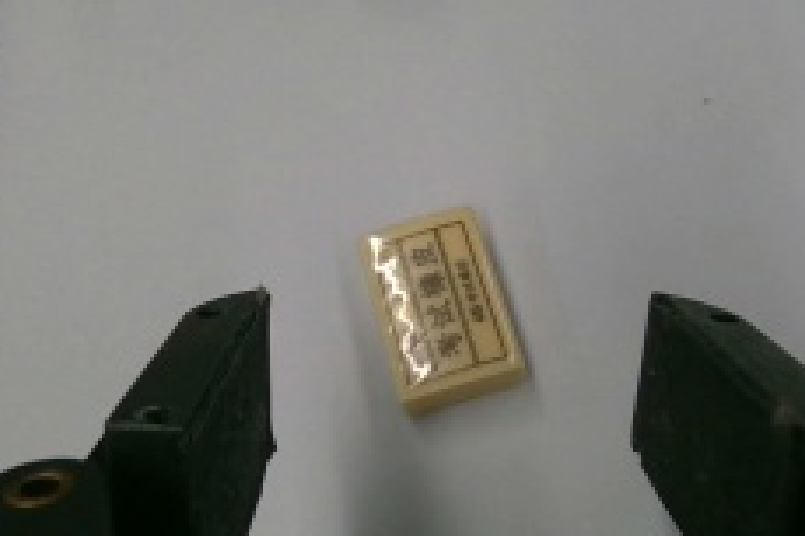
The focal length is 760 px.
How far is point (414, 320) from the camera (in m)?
0.14
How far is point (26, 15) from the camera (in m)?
0.19
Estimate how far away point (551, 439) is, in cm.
13.6
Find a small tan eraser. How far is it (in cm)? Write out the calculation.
Pixel: (446, 306)
Edges: (415, 222), (468, 396)
Apparent size = sqrt((468 - 415)**2 + (396 - 222)**2) = 182 px
Actual size ~ 3.3 cm
Distance = focal length * actual size / apparent size = 760 * 3.3 / 182 = 13.8 cm
